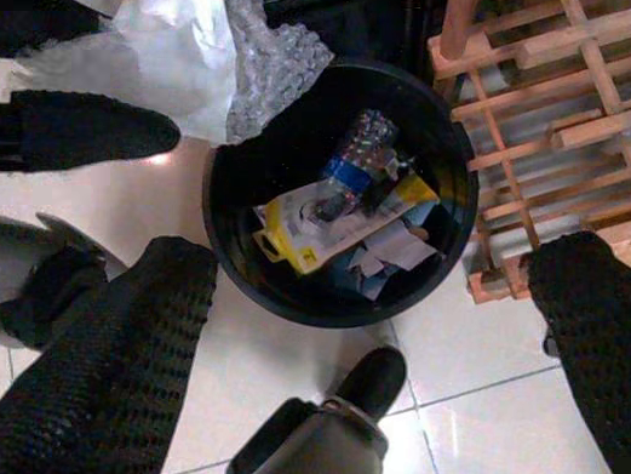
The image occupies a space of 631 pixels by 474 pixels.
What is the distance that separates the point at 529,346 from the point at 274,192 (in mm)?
374

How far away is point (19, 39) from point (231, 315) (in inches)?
20.43

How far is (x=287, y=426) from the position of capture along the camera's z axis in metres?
0.304

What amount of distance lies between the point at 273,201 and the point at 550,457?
0.454 meters

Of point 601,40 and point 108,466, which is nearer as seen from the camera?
point 108,466

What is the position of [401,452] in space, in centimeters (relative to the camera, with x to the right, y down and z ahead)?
(10.9, 27.1, 61.9)

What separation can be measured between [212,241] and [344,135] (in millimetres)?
211

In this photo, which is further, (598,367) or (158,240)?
(158,240)

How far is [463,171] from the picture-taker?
44.1 centimetres

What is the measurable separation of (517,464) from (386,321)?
23.2 cm

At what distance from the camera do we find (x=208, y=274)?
0.332 feet

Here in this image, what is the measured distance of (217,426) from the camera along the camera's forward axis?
652 mm

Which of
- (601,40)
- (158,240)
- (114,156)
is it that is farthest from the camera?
(601,40)

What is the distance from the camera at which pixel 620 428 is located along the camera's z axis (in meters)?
0.071

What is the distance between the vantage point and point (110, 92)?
0.198 metres

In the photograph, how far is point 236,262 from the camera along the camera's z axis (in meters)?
0.463

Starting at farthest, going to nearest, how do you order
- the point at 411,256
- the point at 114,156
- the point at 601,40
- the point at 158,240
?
the point at 411,256 > the point at 601,40 > the point at 114,156 > the point at 158,240

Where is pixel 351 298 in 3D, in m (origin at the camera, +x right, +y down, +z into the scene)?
(0.041, 0.068, 0.541)

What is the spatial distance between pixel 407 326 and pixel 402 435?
0.444 feet

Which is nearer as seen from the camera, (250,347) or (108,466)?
(108,466)

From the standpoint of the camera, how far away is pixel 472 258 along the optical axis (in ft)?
2.091

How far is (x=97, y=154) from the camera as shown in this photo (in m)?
0.181

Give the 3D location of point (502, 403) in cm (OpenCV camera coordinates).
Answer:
(23.4, 20.8, 60.6)
